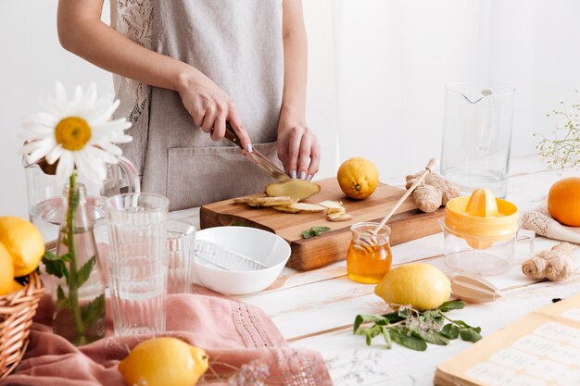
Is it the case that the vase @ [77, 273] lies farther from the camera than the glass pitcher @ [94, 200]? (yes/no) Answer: no
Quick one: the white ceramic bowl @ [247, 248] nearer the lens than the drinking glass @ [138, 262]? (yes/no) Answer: no
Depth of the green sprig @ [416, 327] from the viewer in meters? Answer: around 1.34 m
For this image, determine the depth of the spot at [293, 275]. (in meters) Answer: around 1.53 m
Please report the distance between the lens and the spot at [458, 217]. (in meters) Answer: around 1.52 m
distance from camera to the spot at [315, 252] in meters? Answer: around 1.55 m
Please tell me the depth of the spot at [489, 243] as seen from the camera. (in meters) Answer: around 1.52 m
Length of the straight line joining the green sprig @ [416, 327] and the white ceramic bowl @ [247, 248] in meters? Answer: around 0.31 m
